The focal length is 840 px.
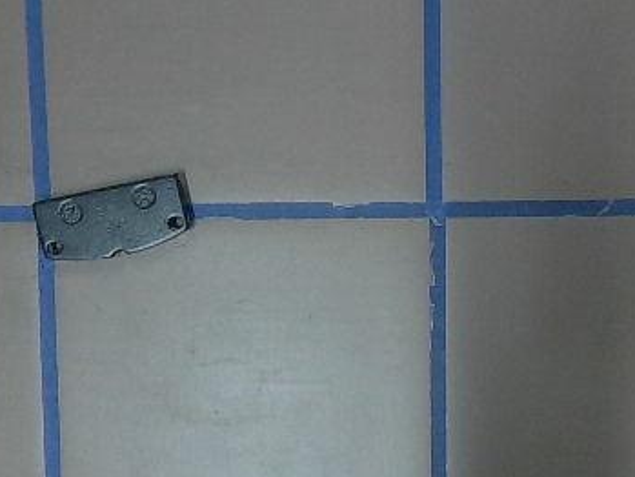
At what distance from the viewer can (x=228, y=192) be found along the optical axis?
0.530 meters

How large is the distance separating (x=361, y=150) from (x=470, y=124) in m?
0.068

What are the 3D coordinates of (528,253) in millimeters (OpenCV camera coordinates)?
(129, 9, 507)

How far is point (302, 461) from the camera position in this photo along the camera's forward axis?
52.1 centimetres

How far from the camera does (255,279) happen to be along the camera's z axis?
52.7 cm

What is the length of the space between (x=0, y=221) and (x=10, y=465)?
0.497ft

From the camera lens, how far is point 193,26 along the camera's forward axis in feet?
1.752

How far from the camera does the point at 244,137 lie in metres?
0.529

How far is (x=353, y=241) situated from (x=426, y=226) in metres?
0.045

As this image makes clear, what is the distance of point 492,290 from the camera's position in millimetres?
510

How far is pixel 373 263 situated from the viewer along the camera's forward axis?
51.8 cm

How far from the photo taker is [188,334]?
0.531 meters

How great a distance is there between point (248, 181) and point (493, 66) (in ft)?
0.538

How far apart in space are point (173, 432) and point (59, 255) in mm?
127

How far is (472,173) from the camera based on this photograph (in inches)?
20.18

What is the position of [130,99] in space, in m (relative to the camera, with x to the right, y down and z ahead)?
(-0.112, -0.083, 0.538)

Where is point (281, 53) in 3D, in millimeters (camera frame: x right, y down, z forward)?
(-21, -110, 528)

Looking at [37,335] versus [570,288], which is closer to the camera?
[570,288]

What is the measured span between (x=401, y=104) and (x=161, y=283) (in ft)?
0.600

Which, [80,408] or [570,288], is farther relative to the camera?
[80,408]
